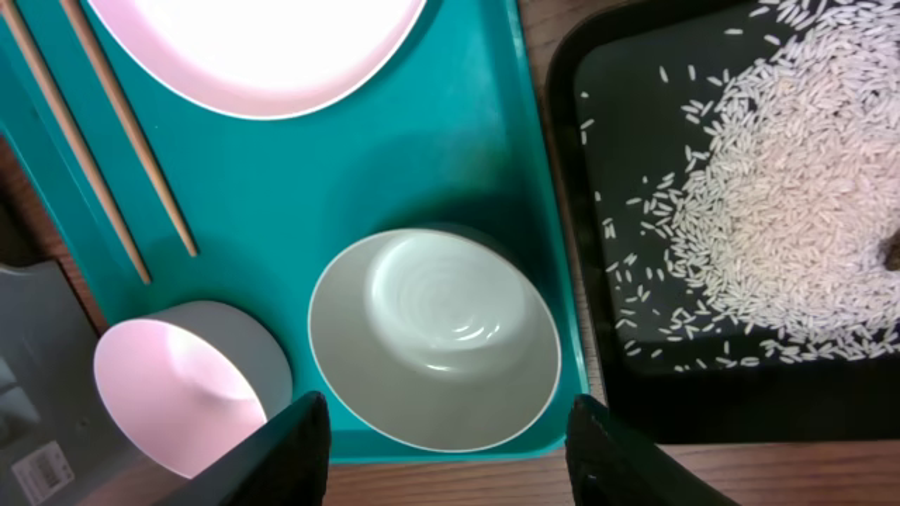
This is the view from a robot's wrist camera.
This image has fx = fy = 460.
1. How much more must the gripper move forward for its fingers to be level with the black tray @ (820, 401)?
3.9in
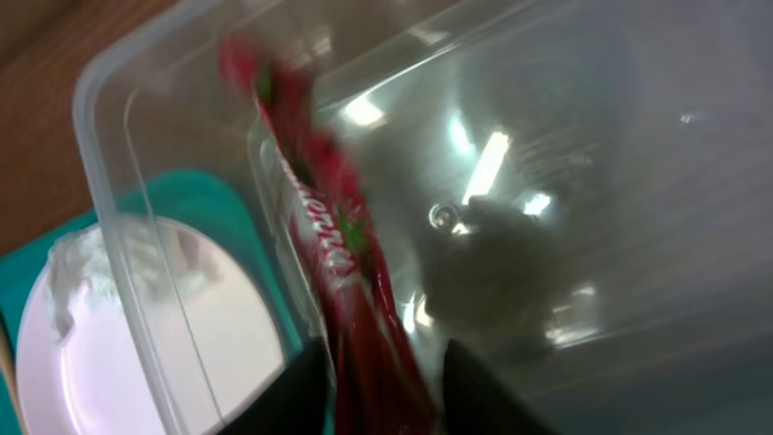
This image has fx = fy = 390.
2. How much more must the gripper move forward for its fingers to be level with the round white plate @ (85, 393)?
4.3in
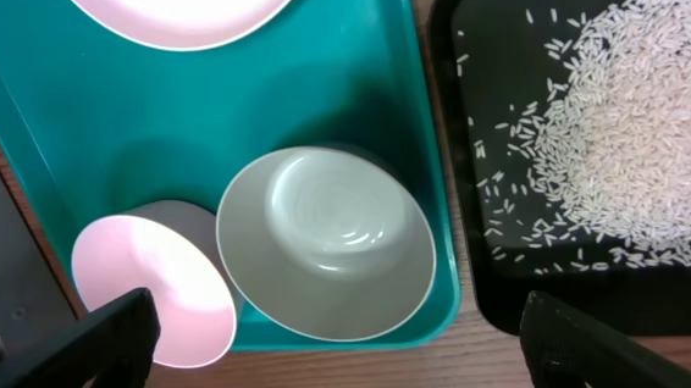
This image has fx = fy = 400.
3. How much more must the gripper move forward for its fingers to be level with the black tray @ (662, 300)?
3.9in
